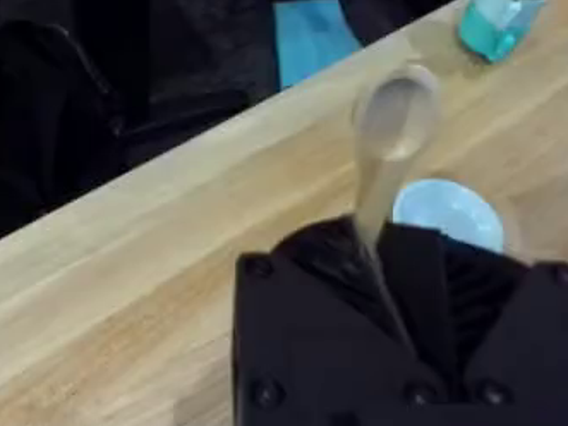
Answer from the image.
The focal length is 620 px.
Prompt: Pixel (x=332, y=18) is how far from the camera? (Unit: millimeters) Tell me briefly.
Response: Around 1902 millimeters.

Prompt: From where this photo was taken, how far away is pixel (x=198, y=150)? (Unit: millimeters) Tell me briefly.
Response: Close to 468 millimeters.

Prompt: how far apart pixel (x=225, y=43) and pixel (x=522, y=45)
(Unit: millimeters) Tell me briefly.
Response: Best guess: 1290 millimeters.

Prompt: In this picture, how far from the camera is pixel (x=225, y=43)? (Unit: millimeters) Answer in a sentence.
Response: It's roughly 1788 millimeters from the lens.

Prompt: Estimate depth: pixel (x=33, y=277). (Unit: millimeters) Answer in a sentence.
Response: Pixel (x=33, y=277) sits about 386 millimeters away.

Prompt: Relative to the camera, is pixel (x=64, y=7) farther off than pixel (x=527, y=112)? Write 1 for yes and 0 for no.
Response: 1

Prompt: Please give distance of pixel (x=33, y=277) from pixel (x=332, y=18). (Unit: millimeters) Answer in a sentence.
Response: My estimate is 1671 millimeters.

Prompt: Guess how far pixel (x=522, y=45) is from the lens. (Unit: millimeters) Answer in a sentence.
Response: I'd estimate 605 millimeters.

